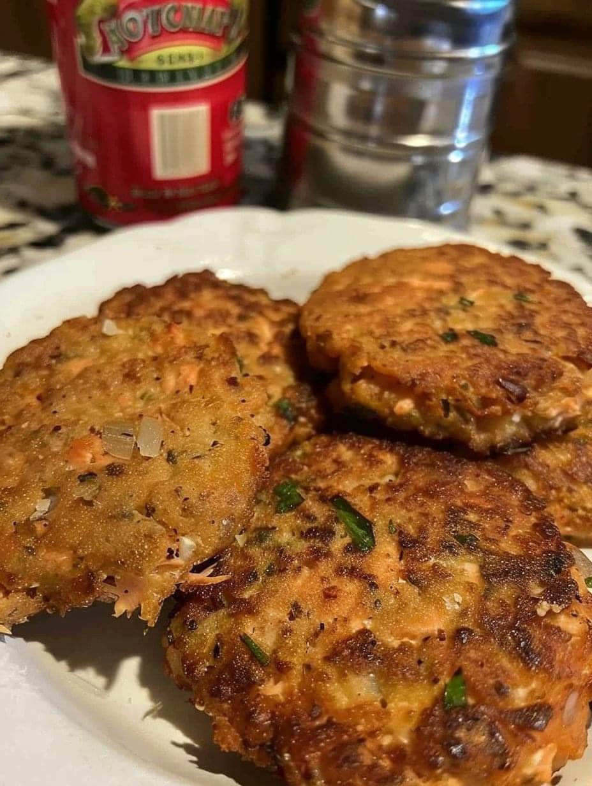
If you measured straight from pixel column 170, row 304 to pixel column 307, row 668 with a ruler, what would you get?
I get 5.0in.
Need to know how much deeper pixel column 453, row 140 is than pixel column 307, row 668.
Depth difference is 6.5in.
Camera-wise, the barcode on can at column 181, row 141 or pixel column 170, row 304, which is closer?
Pixel column 170, row 304 is nearer.
